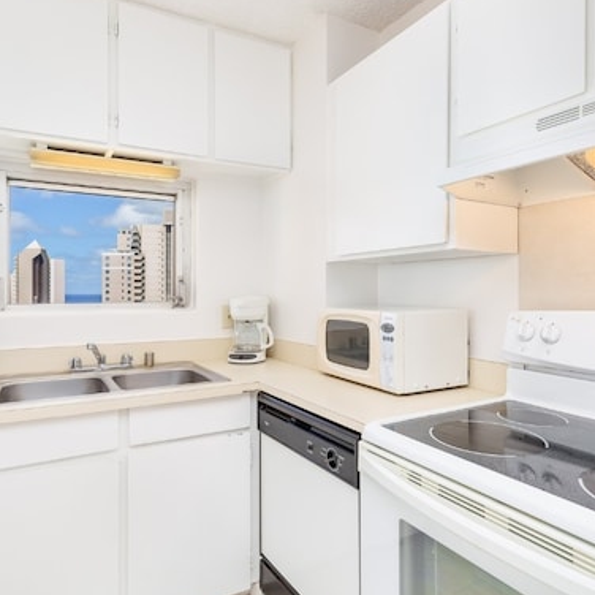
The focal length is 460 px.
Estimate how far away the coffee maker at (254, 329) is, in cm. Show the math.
Edges: (251, 295), (251, 363)
Real size ≈ 34.7 cm
Apparent size = 363 − 295 = 68 px
Distance from the camera = focal length × real size ÷ apparent size = 460 × 34.7 ÷ 68 = 234.7 cm
